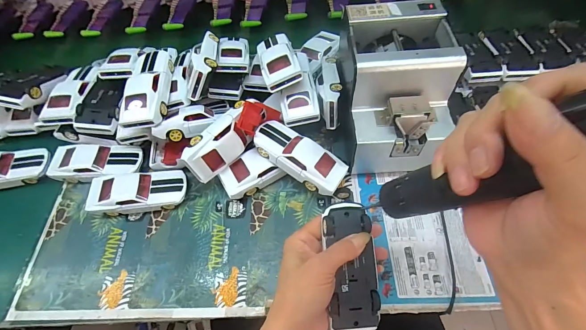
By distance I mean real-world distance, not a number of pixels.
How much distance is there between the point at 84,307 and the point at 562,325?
0.455 metres

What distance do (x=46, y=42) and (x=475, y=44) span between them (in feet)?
2.780

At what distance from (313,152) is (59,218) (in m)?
0.370

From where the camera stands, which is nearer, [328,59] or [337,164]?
[337,164]

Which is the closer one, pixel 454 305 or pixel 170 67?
pixel 454 305

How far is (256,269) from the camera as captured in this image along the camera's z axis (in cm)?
36.6

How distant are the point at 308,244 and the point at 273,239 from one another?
0.273 ft

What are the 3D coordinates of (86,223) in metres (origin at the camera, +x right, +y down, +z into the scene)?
(-0.286, 0.081, 0.409)

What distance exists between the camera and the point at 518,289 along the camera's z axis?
182 millimetres

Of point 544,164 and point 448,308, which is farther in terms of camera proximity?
point 448,308

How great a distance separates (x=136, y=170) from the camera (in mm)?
432

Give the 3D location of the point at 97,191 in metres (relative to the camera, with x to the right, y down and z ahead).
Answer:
(-0.267, 0.036, 0.404)

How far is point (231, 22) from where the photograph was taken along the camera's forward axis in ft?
1.952

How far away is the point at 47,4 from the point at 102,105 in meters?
0.461

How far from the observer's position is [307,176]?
0.376 meters

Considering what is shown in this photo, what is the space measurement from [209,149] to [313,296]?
0.699 ft

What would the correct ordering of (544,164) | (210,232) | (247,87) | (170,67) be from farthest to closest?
(247,87) > (170,67) > (210,232) > (544,164)

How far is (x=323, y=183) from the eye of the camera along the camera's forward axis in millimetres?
374

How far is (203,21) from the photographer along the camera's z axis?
644 mm

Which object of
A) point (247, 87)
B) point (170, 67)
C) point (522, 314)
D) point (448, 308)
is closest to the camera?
point (522, 314)

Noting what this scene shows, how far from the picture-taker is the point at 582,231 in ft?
0.416

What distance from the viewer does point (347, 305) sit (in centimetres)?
29.9

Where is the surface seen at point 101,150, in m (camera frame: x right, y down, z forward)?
(-0.283, -0.021, 0.435)
